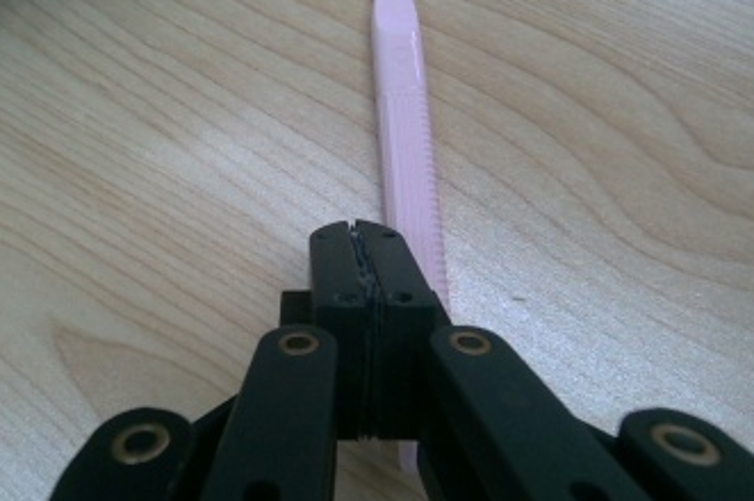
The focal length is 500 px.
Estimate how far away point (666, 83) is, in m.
0.12
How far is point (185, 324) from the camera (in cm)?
11.7
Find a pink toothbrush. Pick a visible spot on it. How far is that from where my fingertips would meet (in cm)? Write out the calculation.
Where the fingertips would meet: pixel (348, 263), depth ≈ 11.2 cm
Pink toothbrush: pixel (411, 208), depth ≈ 11.8 cm
Ahead = object depth - fingertip depth = 11.8 - 11.2 = 0.6 cm
Right of the fingertips ≈ 1.5 cm
Down from the fingertips ≈ -1.3 cm
Straight-line distance = √(ahead² + right² + down²) = √(0.6² + 1.5² + (-1.3)²) = 2.1 cm
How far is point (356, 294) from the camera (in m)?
0.08
